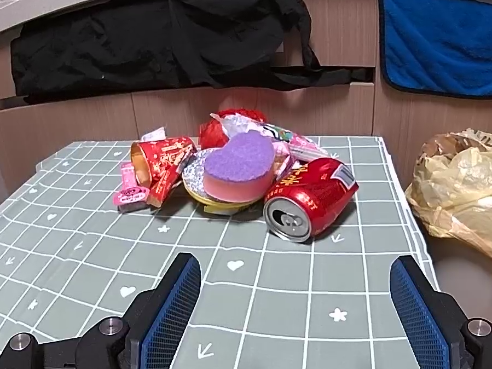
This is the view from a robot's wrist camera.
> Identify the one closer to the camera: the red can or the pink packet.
the red can
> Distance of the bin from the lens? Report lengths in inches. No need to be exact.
15 inches
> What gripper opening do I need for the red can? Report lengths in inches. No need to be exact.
4 inches
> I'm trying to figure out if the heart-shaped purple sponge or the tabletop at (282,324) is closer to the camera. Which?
the tabletop
